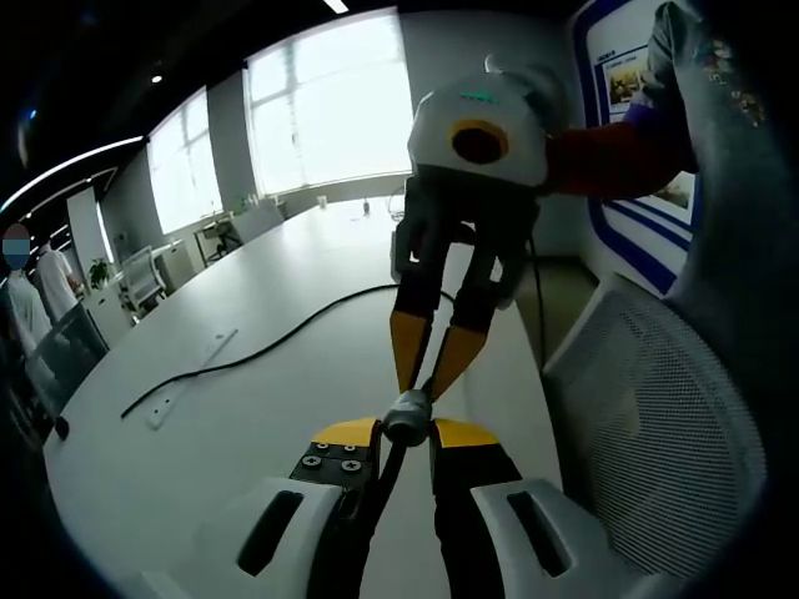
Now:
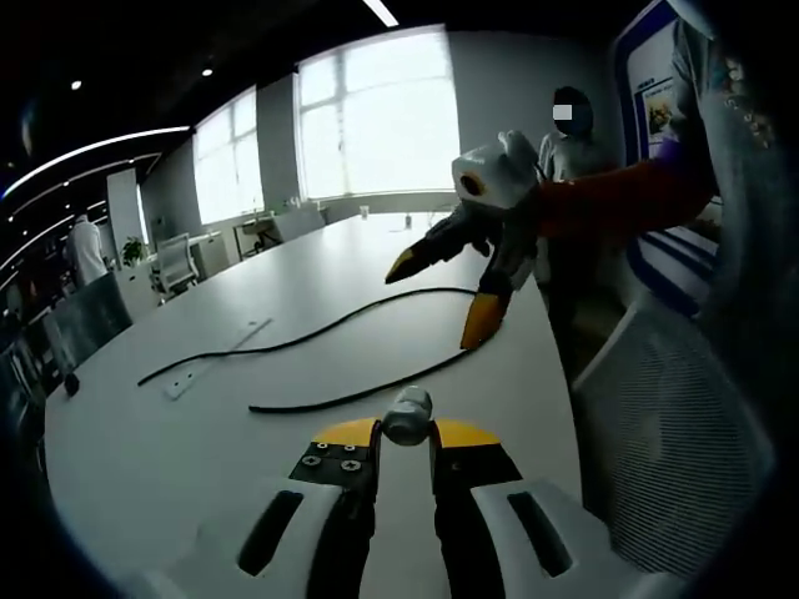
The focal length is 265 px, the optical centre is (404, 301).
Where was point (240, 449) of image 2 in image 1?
[226, 471]
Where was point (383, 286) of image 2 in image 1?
[349, 279]
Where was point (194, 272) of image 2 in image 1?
[161, 285]
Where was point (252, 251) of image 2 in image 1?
[216, 255]
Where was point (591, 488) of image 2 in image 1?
[572, 471]
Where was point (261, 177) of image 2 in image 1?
[217, 179]
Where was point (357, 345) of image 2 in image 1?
[323, 347]
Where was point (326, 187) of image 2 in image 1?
[282, 181]
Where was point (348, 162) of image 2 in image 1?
[303, 154]
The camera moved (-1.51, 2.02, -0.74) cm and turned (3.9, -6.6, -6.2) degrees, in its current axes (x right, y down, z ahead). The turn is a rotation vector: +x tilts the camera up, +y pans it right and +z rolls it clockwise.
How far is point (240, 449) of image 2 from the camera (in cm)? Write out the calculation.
Match in image 1: (226, 471)
Lens distortion: too large to triangulate
Estimated depth: about 23.8 cm
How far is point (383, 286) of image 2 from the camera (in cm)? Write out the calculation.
Match in image 1: (349, 279)
Lens distortion: small
Corrected for the turn = (349, 279) rotated by (-3.9, 6.6, 6.2) degrees = (382, 293)
Parallax in y = 293 - 286 = 7 px, too small to triangulate
Estimated depth: about 66.3 cm
